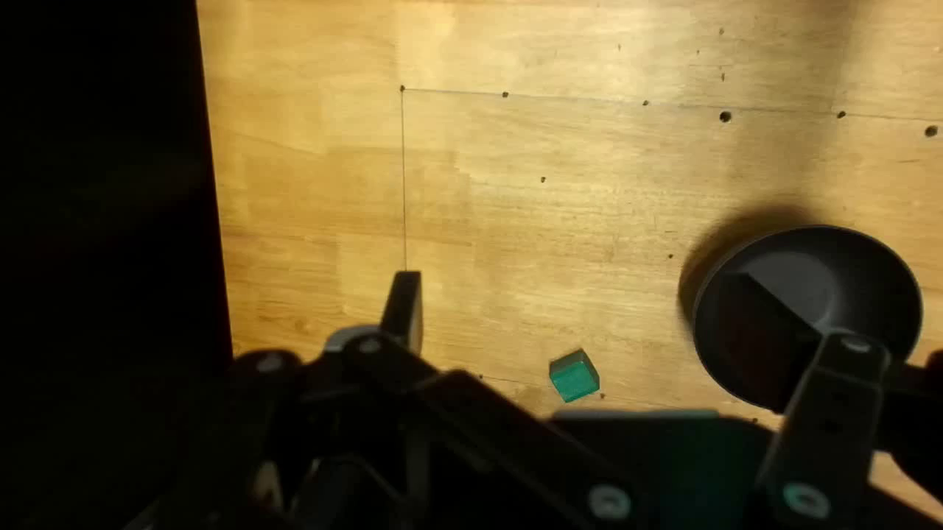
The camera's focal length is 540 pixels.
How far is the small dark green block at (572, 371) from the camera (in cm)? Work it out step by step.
True size ≈ 5.1 cm
Endpoints: (565, 356), (583, 396)
Apparent size = √((583 − 565)² + (396 − 356)²) = 44 px
Distance from the camera = focal length × true size ÷ apparent size = 540 × 5.1 ÷ 44 = 62.6 cm
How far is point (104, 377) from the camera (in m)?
0.609
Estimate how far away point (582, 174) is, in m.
0.576
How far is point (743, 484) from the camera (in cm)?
8.2
